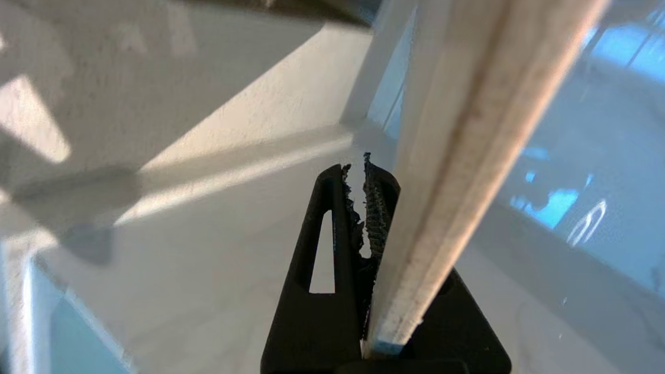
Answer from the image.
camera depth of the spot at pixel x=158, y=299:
27.4 cm
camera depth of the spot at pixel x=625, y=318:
49.3 cm
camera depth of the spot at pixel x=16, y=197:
27.6 cm
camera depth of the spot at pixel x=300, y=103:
52.5 cm
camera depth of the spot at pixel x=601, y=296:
51.4 cm
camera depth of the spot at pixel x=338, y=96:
60.1 cm
